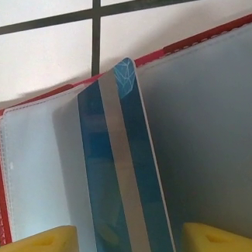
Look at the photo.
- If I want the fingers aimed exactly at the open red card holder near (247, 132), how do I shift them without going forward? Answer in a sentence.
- Move 32 millimetres to the right and 34 millimetres up to align with the open red card holder near (247, 132).
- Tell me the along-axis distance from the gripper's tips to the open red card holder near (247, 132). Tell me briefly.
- 5 millimetres along the approach axis.
